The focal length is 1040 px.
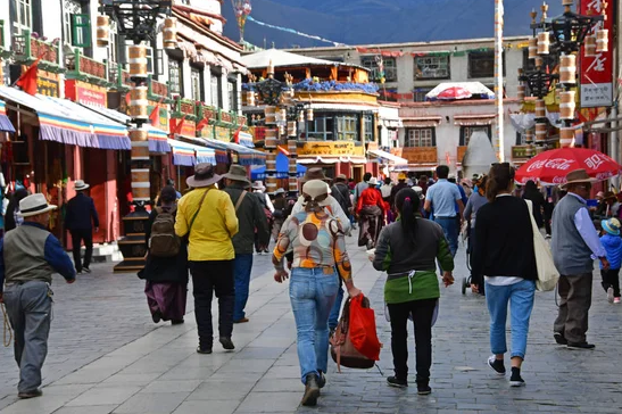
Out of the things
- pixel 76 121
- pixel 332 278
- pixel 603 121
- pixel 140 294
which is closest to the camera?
pixel 332 278

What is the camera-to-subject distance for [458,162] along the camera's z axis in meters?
70.1

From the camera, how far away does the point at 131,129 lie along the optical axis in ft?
67.8

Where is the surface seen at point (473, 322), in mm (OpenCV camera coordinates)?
(1801, 1278, 11495)

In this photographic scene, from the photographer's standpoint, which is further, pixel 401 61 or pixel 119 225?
pixel 401 61

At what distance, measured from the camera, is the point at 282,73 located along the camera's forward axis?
6075 cm

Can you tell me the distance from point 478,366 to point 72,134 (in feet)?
40.5

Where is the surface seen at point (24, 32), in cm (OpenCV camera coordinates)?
(-586, -357, 2127)

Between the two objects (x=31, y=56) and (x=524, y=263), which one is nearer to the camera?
(x=524, y=263)

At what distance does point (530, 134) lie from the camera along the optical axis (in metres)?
49.6

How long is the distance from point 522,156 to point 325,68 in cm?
1618

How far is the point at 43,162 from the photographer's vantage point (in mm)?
22956

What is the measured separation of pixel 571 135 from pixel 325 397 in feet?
59.2

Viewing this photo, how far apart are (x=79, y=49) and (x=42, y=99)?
4546mm

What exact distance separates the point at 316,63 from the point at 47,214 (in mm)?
51617

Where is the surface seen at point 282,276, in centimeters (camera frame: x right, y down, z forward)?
(-23, 55, 824)

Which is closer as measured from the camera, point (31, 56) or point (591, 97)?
point (31, 56)

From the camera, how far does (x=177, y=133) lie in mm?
32963

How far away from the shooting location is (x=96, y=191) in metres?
26.6

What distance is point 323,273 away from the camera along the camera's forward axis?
7571mm

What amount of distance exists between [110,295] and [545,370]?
8.30 metres

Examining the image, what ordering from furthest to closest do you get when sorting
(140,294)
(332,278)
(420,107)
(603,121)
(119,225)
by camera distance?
(420,107), (119,225), (603,121), (140,294), (332,278)

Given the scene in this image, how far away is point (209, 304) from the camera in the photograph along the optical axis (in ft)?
31.8
